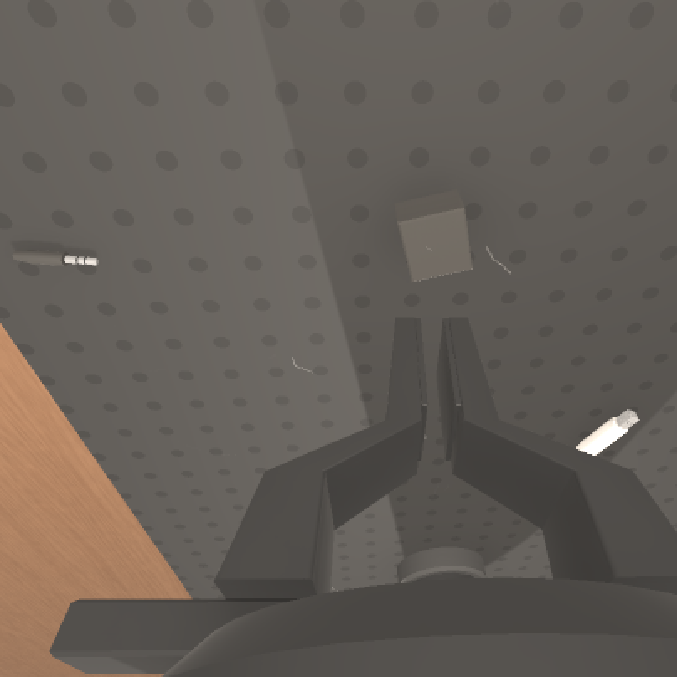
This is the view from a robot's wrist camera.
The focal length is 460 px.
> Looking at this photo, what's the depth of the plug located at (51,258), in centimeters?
about 22.8 centimeters
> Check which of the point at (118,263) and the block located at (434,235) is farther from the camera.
the point at (118,263)
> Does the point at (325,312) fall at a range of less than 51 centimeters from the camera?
yes
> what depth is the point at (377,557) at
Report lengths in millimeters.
about 478 millimeters
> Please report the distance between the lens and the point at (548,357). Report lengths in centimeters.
about 27.6 centimeters
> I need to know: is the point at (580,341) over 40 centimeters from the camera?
no
